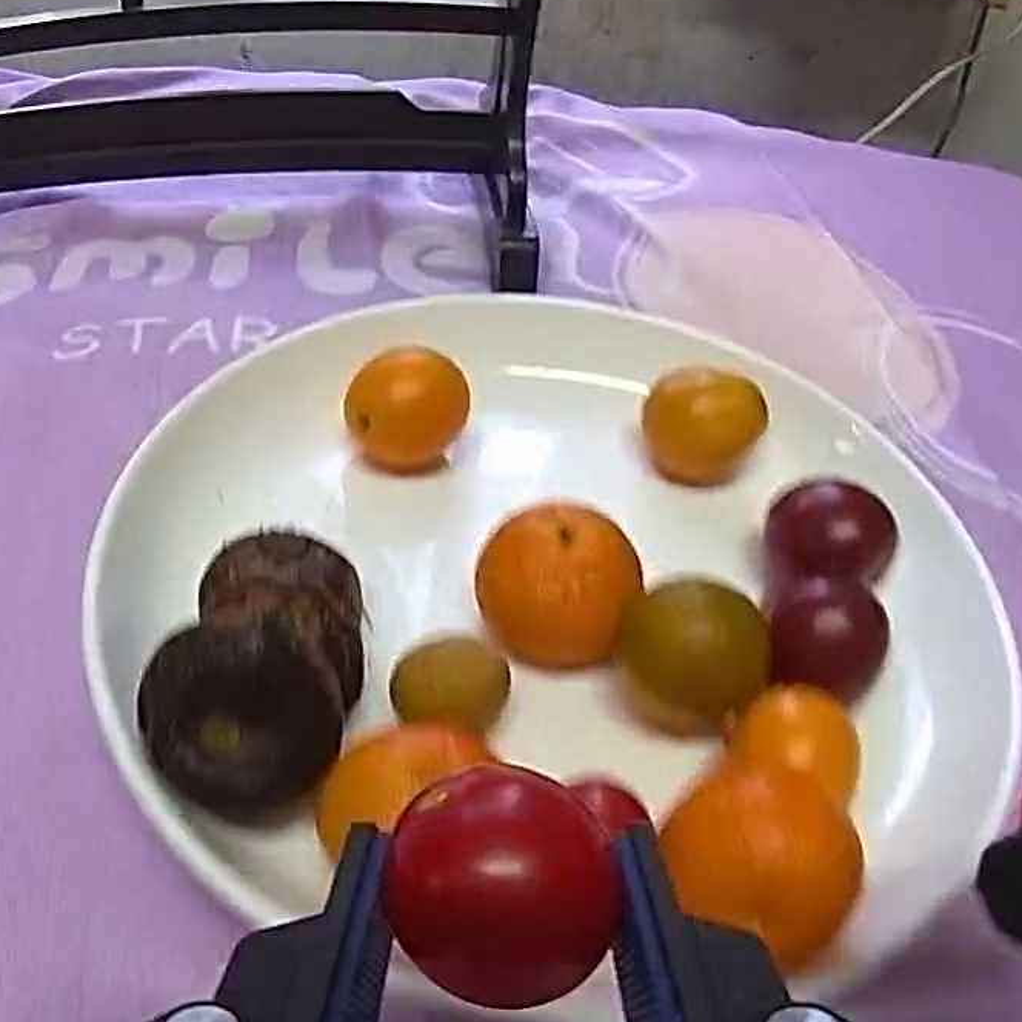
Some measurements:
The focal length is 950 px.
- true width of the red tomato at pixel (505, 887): 1 inch
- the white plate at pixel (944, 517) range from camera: 11 inches
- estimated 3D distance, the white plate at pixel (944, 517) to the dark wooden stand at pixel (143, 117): 15 inches
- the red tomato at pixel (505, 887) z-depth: 4 inches
